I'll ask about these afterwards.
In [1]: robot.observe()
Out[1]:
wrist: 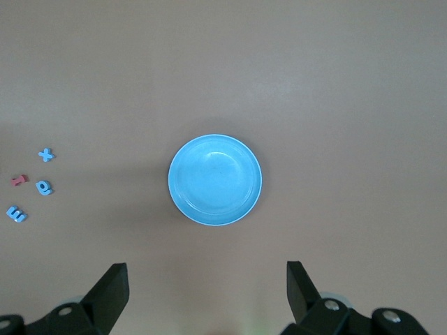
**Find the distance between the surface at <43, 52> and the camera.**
55.3 centimetres

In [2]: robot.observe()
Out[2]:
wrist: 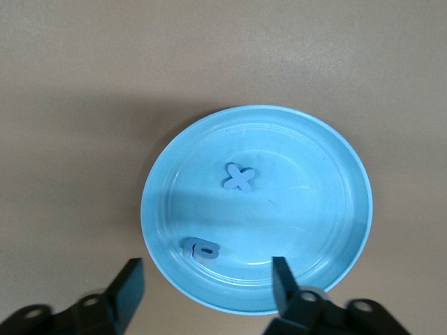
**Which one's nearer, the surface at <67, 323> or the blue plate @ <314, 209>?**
The surface at <67, 323>

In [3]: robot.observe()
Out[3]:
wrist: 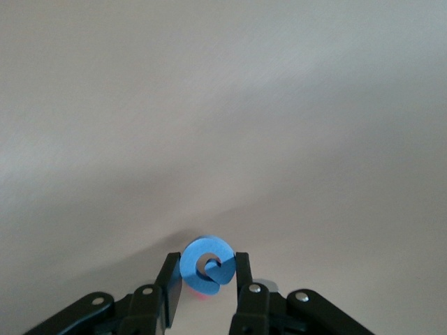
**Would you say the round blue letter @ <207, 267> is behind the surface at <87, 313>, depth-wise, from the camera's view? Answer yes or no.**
Yes

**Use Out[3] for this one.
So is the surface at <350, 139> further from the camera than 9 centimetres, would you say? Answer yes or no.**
Yes

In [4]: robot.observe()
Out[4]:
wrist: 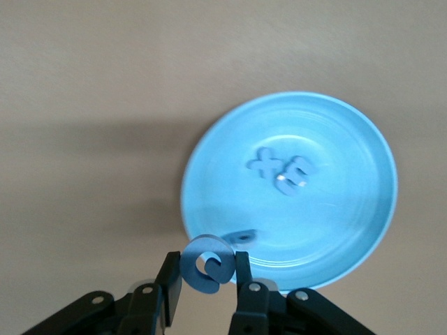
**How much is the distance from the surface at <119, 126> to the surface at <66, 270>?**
16.9 centimetres

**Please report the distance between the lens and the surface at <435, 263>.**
29.7 centimetres

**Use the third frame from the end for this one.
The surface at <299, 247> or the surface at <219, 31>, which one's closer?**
The surface at <219, 31>

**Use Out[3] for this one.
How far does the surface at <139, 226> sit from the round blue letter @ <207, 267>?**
6.7 centimetres

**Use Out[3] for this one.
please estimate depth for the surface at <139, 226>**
18.9 centimetres

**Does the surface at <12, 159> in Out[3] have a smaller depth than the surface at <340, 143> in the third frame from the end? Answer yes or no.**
Yes

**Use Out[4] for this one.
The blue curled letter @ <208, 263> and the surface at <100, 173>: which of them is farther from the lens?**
The surface at <100, 173>

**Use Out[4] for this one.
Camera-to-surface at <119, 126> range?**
25.0 centimetres

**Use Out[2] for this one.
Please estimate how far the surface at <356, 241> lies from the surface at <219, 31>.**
21.3 centimetres

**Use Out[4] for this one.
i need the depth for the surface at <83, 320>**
9.6 centimetres

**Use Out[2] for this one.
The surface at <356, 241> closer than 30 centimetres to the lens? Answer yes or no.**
Yes

